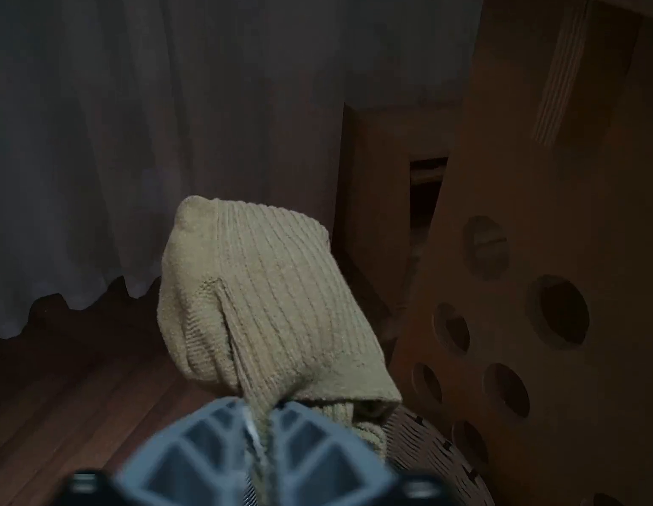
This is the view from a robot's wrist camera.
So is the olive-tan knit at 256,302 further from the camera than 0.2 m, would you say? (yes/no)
no
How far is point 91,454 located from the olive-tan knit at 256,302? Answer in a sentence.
The segment joining point 91,454 and the olive-tan knit at 256,302 has a length of 0.767 m.
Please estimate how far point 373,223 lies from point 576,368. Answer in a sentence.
The Euclidean distance from point 373,223 to point 576,368 measures 0.774 m.
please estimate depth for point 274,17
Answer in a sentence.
Measured from the camera, point 274,17 is 0.821 m away.
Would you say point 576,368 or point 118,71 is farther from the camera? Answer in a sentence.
Of the pair point 576,368 and point 118,71, the one farther out is point 118,71.
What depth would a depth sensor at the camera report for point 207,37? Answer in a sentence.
Measured from the camera, point 207,37 is 0.767 m away.
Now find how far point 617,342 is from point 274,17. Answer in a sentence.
The distance separating point 274,17 and point 617,342 is roughly 0.821 m.
